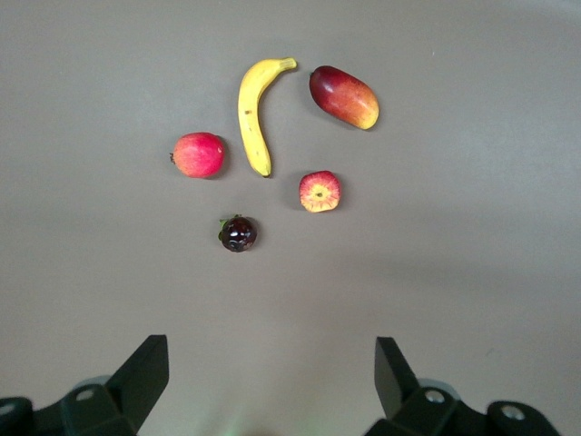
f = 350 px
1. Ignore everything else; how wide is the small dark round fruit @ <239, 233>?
6.0 cm
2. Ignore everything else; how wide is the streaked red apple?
6.5 cm
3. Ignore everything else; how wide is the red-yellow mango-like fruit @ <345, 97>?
6.3 cm
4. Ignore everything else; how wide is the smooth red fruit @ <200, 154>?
8.0 cm
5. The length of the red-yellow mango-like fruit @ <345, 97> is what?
11.9 cm
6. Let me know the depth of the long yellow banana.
55.9 cm
